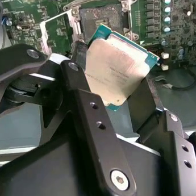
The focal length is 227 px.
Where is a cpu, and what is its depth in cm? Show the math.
Position in the image: (117, 67)
Edge pixels: (86, 53), (138, 84)
Size in the image = sqrt((138 - 86)^2 + (84 - 53)^2) = 61 px
Physical size ≈ 3.9 cm
Distance from the camera = focal length * physical size / size in the image = 227 * 3.9 / 61 = 14.5 cm
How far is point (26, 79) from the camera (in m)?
0.099
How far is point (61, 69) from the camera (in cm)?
10.8
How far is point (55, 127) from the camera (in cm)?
9.4
